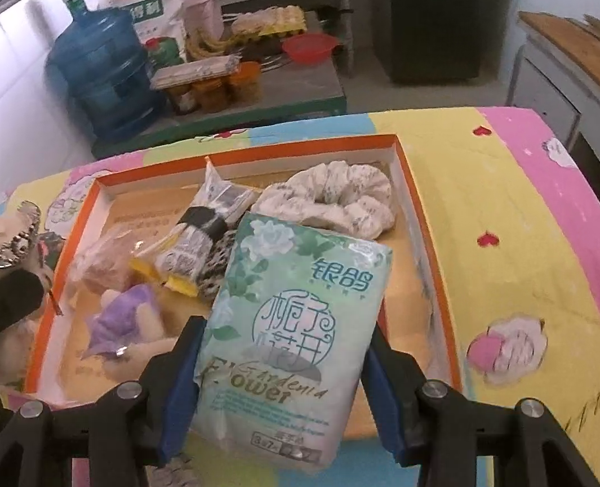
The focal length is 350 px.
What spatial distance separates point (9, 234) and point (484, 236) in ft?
0.992

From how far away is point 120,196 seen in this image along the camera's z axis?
32.5 cm

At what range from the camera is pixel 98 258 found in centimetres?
23.5

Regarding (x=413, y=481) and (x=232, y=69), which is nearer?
(x=413, y=481)

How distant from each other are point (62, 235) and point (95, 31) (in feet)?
2.362

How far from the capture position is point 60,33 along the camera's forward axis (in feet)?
2.397

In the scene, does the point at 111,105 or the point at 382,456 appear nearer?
the point at 382,456

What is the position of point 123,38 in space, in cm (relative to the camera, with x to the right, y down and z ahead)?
(-47.9, -56.0, 73.3)

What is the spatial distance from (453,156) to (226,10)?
184.3cm

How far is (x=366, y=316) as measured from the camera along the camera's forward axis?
0.333 ft

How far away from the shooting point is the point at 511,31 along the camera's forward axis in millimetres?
1407

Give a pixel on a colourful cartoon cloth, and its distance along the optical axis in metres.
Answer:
(540, 232), 0.241 metres

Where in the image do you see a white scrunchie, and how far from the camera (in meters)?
(333, 192), 0.261 meters

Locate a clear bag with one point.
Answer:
(107,260)

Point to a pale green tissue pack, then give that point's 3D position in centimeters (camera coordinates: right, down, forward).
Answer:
[293, 334], at (-0.2, 2.6, 9.8)

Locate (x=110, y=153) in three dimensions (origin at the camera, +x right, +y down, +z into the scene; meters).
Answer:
(-0.608, -0.285, 0.964)

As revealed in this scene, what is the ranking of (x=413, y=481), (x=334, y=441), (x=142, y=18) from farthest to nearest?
(x=142, y=18) → (x=413, y=481) → (x=334, y=441)

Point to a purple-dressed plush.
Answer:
(130, 317)

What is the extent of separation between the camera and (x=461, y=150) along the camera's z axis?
30.6cm

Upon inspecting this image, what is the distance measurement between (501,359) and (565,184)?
0.650 ft

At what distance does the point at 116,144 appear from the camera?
0.946 m

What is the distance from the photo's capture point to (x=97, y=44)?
0.695 metres
